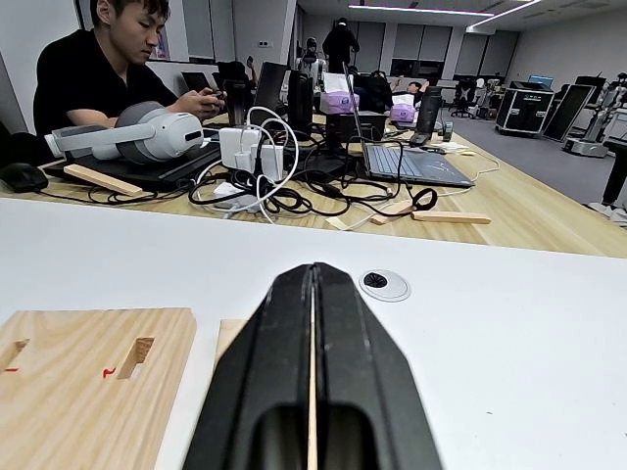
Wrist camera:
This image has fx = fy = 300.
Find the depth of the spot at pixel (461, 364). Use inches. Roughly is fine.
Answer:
roughly 10 inches
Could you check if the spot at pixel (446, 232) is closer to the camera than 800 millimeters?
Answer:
yes
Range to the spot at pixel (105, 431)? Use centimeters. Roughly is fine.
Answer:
roughly 17 centimeters
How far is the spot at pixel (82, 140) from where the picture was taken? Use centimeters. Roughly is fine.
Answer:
roughly 59 centimeters
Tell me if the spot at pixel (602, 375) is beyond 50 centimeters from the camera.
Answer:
no
